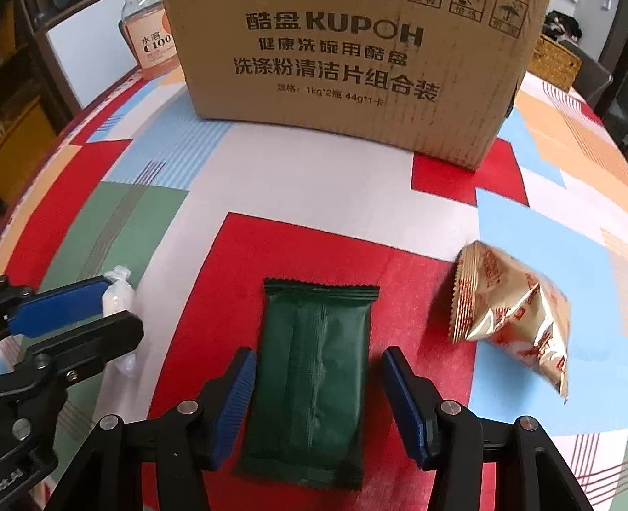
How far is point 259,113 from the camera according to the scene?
7.63 inches

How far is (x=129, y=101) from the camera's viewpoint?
0.877 ft

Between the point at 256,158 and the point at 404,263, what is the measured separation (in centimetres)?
12.0

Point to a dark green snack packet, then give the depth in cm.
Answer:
(310, 374), 10.8 cm

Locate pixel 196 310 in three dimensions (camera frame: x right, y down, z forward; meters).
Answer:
(-0.060, 0.027, 0.134)

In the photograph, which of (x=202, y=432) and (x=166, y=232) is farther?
(x=166, y=232)

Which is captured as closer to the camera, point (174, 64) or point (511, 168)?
point (511, 168)

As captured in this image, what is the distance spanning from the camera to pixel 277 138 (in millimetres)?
196

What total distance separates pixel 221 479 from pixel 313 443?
0.05 m

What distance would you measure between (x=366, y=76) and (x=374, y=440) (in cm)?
19.1

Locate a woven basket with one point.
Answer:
[558, 63]

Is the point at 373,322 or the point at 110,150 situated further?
the point at 110,150

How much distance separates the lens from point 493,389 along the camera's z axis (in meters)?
0.11

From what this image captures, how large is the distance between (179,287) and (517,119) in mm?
351

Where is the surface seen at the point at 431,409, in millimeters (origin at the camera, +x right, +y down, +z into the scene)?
(36, 46, 71)

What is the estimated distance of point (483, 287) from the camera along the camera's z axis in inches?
4.25

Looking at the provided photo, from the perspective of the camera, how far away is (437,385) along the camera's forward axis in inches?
4.40

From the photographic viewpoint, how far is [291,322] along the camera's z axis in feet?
0.39

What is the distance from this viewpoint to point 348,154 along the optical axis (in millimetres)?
185
